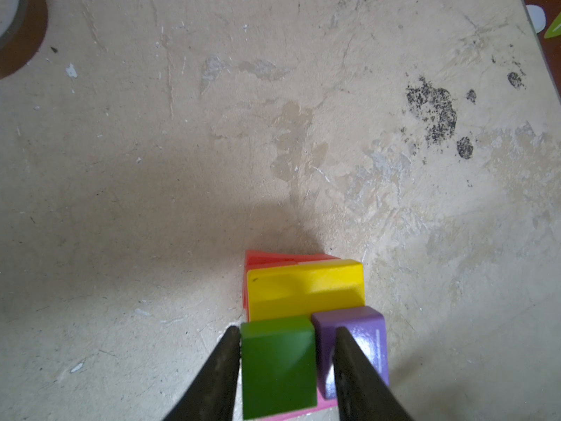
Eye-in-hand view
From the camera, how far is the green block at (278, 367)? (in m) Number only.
0.092
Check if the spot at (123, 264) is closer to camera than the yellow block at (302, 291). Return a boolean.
False
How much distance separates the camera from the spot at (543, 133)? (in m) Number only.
0.228
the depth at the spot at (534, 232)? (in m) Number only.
0.218
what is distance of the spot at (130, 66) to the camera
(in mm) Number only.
162
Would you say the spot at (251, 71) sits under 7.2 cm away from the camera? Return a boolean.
False
